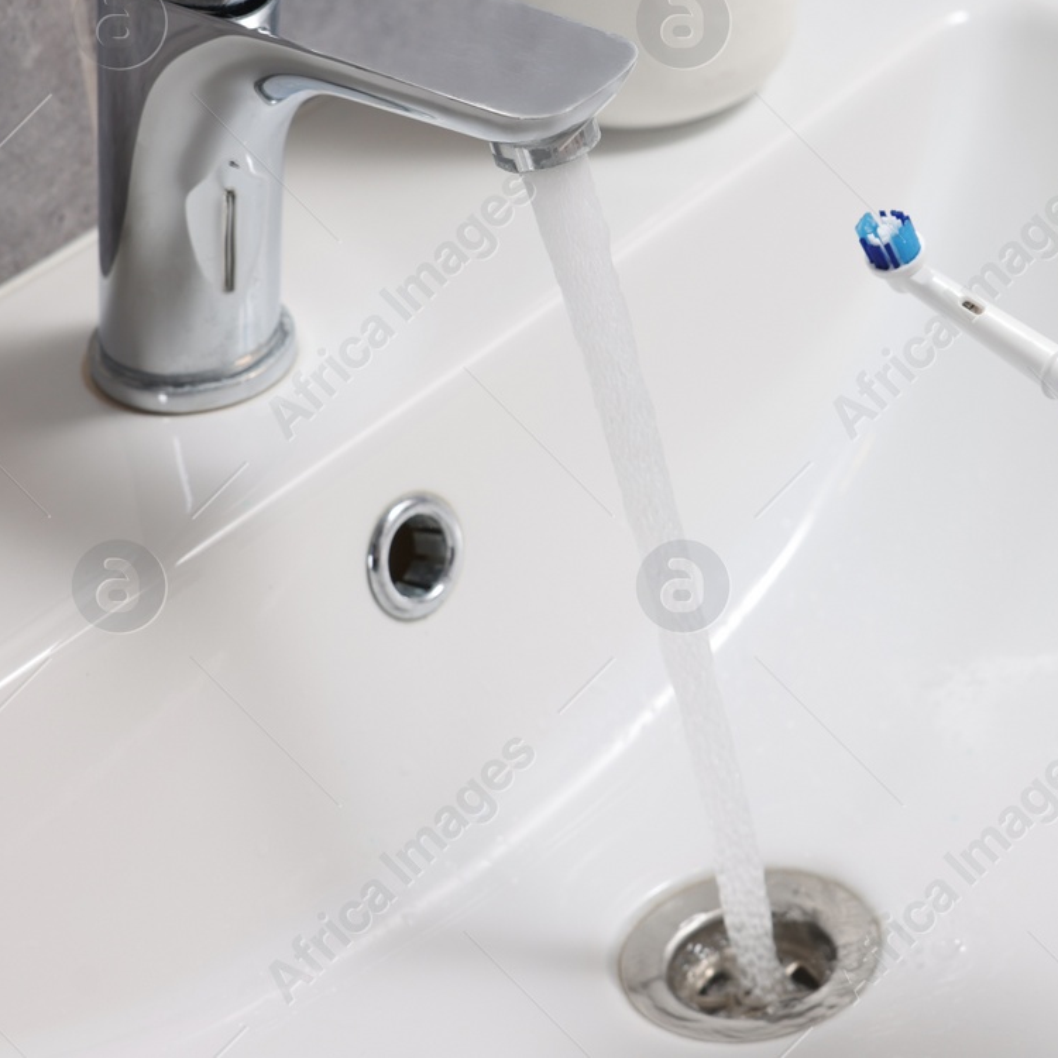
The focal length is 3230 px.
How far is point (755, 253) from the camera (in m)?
0.908
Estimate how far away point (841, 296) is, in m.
0.941
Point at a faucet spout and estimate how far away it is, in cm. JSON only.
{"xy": [254, 65], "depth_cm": 74.5}
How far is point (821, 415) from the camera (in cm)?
93.7
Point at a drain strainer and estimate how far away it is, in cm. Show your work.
Pixel: (713, 979)
Endpoints: (622, 979), (879, 940)
Apparent size = sqrt((879 - 622)**2 + (979 - 940)**2) = 260 px
Actual size ~ 6.6 cm
Distance from the camera = focal length * actual size / apparent size = 3230 * 6.6 / 260 = 82.0 cm
